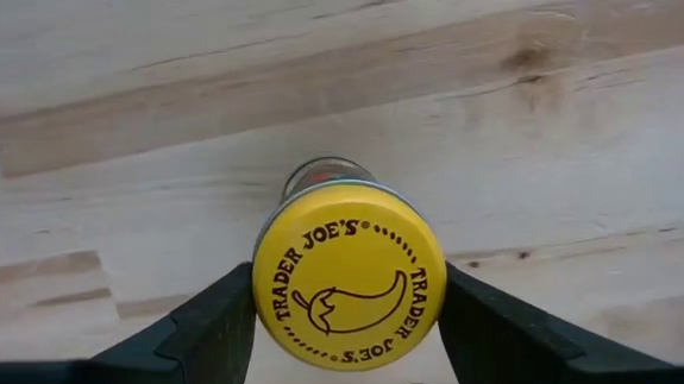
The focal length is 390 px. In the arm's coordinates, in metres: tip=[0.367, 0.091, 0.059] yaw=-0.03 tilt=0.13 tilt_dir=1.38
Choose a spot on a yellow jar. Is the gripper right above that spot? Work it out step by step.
Yellow jar: pixel (349, 266)
Spot straight below the gripper: (348, 281)
Gap right in the image ~ -0.002 m
Gap up in the image ~ 0.010 m
Image right, in the arm's axes = (cos(yaw), sin(yaw)) = (cos(-0.03), sin(-0.03)) = (1.000, -0.030)
Image up, in the arm's axes = (-sin(yaw), cos(yaw)) = (0.030, 1.000)
Move = gap right * image right + gap up * image up = -0.002 * (1.000, -0.030) + 0.010 * (0.030, 1.000) = (-0.002, 0.010) m
Target = tip + move = (0.367, 0.091) + (-0.002, 0.010) = (0.365, 0.101) m
Distance to move = sqrt((-0.002)**2 + 0.010**2) = 0.010 m
Lined up (within 0.02 m)? 0.010 < 0.02, so yes
